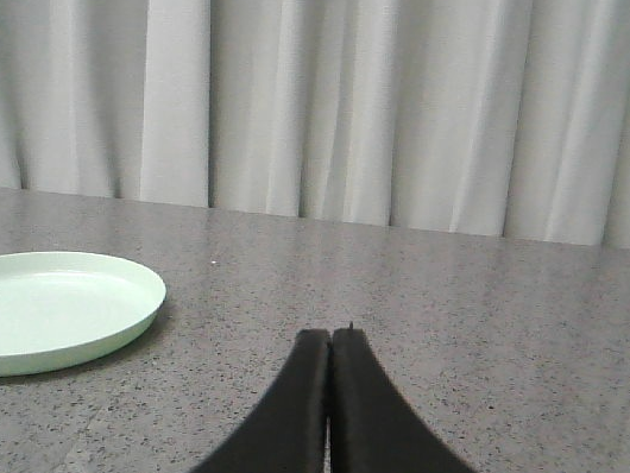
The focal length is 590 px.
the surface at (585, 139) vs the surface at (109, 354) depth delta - 35.6cm
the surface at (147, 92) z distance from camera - 74.5cm
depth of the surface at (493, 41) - 72.2cm
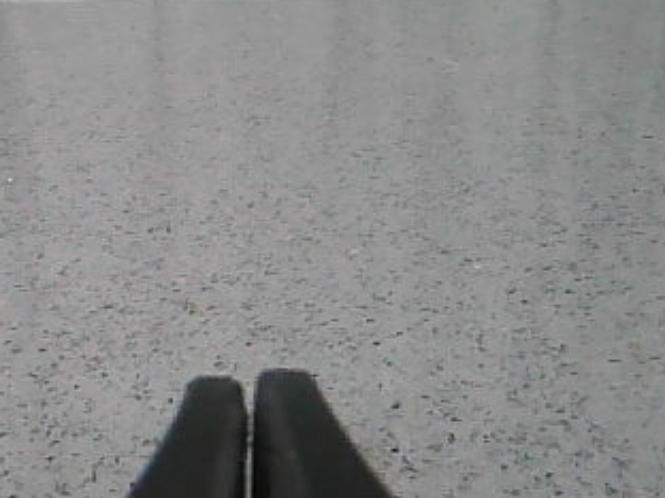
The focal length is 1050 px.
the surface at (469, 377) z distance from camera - 31.8cm
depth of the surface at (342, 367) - 32.1cm
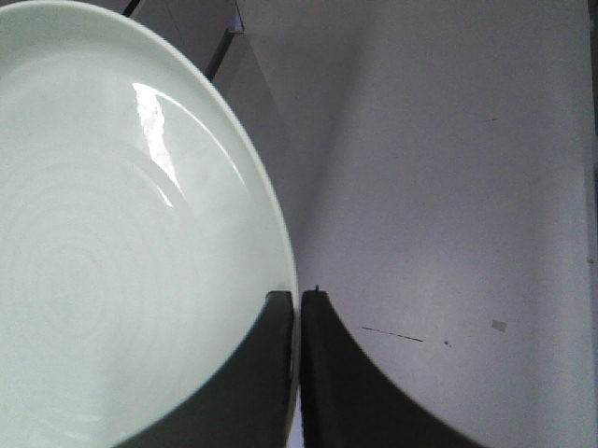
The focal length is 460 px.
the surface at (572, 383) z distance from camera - 97.1cm
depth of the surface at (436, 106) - 143.4cm
